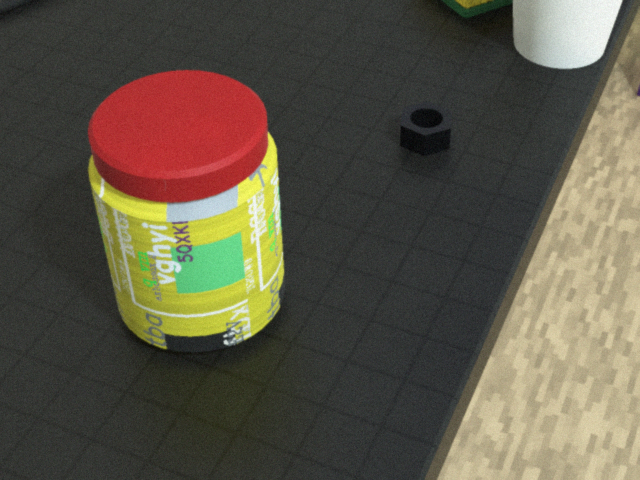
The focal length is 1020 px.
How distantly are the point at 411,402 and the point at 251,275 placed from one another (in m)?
0.082

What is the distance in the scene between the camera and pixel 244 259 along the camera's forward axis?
400 millimetres

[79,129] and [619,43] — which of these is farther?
[619,43]

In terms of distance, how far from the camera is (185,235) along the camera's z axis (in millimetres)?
379

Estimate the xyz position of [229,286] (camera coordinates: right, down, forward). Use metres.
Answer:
(-0.036, 0.018, 0.404)

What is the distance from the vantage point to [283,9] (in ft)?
2.080

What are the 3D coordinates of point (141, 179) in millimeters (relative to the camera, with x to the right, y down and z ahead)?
(-64, -22, 367)

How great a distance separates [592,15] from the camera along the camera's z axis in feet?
1.815

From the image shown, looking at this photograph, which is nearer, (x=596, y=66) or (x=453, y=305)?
(x=453, y=305)

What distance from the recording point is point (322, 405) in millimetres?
410

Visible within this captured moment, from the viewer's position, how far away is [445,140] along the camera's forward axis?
524mm

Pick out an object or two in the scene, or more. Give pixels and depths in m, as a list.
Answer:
- jar [188,208]: 0.375 m

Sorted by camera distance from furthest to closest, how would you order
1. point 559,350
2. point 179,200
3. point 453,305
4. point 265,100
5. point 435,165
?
1. point 559,350
2. point 265,100
3. point 435,165
4. point 453,305
5. point 179,200

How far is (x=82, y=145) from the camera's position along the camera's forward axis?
1.763ft

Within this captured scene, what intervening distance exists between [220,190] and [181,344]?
0.262 ft

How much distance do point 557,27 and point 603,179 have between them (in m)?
1.289

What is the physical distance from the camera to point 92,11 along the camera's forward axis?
2.088ft

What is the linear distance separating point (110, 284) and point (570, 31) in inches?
11.22
